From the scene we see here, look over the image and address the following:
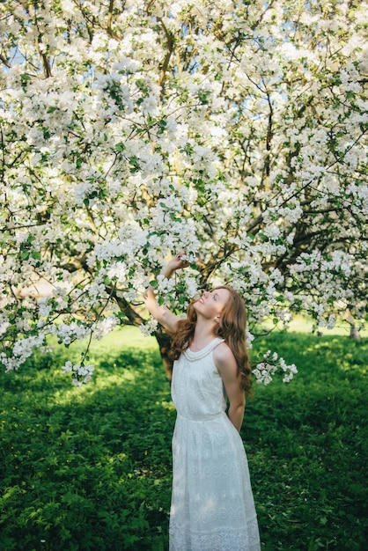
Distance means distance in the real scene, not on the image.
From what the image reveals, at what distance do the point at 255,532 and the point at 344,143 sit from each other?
393cm

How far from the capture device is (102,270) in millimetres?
3373

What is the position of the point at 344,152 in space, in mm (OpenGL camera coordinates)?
(1588, 1213, -4703)

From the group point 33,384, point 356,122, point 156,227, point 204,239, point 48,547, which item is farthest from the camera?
point 33,384

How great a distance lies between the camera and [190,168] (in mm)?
4582

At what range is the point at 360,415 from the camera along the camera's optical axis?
7.46 meters

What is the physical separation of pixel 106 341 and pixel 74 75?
11.7 meters

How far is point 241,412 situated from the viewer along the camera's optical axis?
10.5ft

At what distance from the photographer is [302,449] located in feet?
20.8

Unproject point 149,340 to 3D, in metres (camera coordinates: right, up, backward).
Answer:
(-1.12, -2.09, -15.38)

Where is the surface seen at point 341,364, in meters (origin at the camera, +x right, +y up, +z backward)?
(3.62, -2.06, -10.98)

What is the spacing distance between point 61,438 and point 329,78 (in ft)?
17.6

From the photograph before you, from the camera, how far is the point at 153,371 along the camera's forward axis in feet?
36.1

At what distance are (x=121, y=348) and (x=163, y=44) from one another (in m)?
8.97

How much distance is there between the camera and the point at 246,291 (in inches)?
175

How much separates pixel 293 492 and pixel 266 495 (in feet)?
1.05

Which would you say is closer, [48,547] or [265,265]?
[48,547]

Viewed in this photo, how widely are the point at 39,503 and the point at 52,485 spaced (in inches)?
15.5

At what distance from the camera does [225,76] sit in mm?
5418

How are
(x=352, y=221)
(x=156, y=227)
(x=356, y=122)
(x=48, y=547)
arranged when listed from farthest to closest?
(x=352, y=221) → (x=356, y=122) → (x=48, y=547) → (x=156, y=227)

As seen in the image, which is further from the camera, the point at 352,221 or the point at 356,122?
the point at 352,221

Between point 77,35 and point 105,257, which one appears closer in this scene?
point 105,257

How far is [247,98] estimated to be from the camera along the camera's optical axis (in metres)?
6.50
